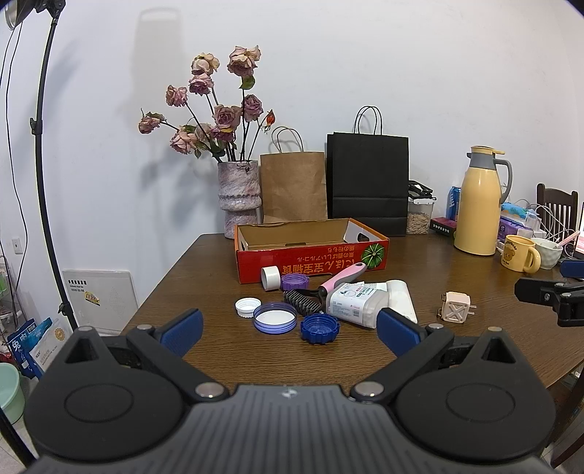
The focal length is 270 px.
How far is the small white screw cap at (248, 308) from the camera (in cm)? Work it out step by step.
True span ≈ 3.6 cm
Edge pixels: (235, 308), (257, 308)
Apparent span = 257 − 235 = 22 px
Distance from the camera = focal length × true span / apparent span = 270 × 3.6 / 22 = 44.2 cm
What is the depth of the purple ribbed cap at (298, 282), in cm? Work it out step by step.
True span ≈ 5.0 cm
Edge pixels: (281, 282), (308, 282)
Apparent span = 308 − 281 = 27 px
Distance from the camera = focal length × true span / apparent span = 270 × 5.0 / 27 = 50.0 cm
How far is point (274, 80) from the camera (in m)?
0.796
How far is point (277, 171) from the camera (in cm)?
84.3
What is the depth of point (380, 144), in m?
0.772
